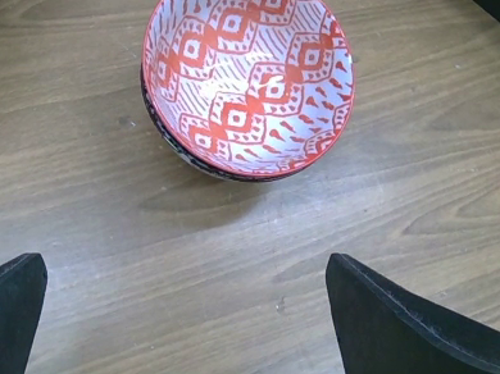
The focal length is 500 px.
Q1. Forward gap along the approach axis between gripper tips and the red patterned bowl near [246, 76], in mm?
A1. About 178 mm, forward only.

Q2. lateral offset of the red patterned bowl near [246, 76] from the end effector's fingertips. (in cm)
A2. 3.2 cm to the right or so.

